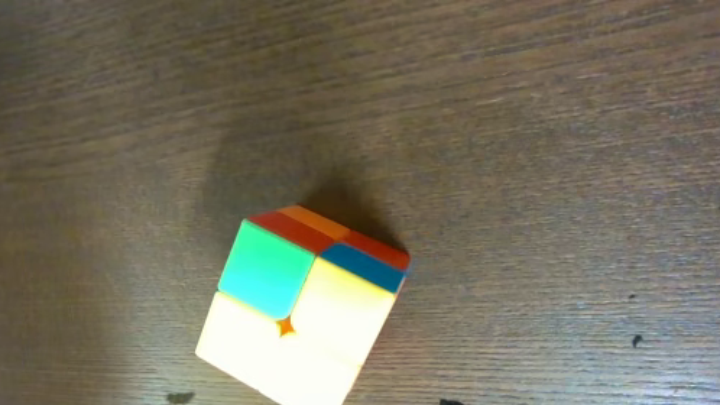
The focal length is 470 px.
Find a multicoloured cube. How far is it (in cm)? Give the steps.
Pixel: (310, 282)
Opposite edges: (221, 277), (371, 344)
Size in the image = sqrt((371 - 221)**2 + (344 - 277)**2) = 164 px
Actual size ~ 4.9 cm
Depth = focal length * actual size / size in the image = 470 * 4.9 / 164 = 14.0 cm
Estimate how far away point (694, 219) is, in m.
0.142
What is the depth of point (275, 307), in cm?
13.8
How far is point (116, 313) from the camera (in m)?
0.225
